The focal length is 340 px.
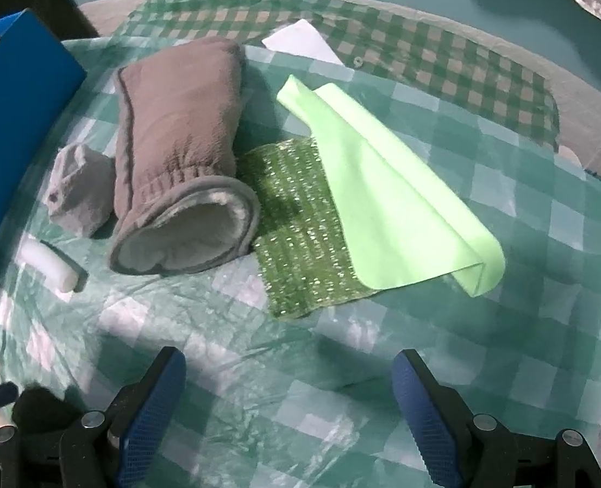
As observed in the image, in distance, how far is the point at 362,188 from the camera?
0.641 feet

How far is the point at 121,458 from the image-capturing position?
0.059 m

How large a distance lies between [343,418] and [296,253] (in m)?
0.100

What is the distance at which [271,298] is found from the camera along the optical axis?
7.11 inches

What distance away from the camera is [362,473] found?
0.532 ft

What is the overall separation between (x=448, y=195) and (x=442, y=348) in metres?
0.094

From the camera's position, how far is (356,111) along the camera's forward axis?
21.4cm

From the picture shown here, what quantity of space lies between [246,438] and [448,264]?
158mm

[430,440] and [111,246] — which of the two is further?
[111,246]

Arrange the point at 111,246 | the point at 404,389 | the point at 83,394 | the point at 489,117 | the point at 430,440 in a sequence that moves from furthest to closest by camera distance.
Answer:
the point at 489,117
the point at 83,394
the point at 111,246
the point at 404,389
the point at 430,440

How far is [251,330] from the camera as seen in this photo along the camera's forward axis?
0.624ft

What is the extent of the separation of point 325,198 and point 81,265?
18.1cm

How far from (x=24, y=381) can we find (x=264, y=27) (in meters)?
0.808

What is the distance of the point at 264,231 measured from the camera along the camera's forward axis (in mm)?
189

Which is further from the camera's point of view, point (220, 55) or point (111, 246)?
point (220, 55)

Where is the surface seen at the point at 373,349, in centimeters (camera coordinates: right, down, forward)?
(4.2, 6.0, 18.2)

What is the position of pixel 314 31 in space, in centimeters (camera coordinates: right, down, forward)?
(3.5, -47.4, 63.8)

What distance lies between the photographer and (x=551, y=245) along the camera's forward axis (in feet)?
0.610

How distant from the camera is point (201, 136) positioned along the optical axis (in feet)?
0.528

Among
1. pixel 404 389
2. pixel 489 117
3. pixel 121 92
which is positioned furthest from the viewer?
pixel 489 117

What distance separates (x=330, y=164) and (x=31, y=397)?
25.3cm

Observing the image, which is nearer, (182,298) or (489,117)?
(182,298)

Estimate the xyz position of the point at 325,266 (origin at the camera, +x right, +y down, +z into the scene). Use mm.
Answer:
(13, 12, 183)
